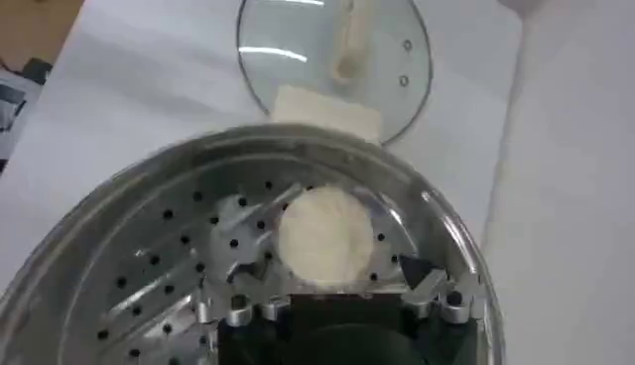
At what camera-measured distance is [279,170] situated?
0.26 meters

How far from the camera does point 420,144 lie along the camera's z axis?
18.41 inches

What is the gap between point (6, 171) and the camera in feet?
1.11

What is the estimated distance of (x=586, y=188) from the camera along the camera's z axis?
0.36 meters

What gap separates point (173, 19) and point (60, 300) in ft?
1.14

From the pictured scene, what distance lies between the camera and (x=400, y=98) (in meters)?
0.46

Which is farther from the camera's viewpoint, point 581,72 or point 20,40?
point 20,40

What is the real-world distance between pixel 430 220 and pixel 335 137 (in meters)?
0.09

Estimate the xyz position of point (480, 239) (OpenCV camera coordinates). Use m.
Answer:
(0.237, 0.077, 0.474)

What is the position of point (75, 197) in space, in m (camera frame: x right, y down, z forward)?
(-0.267, 0.012, 0.350)

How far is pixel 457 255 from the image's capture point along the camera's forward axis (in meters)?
0.22

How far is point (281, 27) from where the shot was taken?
0.44 meters

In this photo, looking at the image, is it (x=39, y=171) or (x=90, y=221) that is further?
(x=39, y=171)

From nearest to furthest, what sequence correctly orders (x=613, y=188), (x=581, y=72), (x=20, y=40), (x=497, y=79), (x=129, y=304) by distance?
(x=129, y=304)
(x=613, y=188)
(x=581, y=72)
(x=497, y=79)
(x=20, y=40)

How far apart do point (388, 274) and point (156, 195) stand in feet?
0.65

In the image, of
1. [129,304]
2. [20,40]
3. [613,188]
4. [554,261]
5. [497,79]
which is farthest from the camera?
[20,40]

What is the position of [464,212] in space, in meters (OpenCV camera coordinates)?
(0.212, 0.037, 0.472)

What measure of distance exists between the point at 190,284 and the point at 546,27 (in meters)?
0.61

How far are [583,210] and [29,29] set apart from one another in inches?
54.60

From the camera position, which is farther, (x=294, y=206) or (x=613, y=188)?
(x=613, y=188)

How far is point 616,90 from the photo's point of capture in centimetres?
36.1

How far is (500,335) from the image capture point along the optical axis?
0.21m

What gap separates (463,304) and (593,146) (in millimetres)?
367
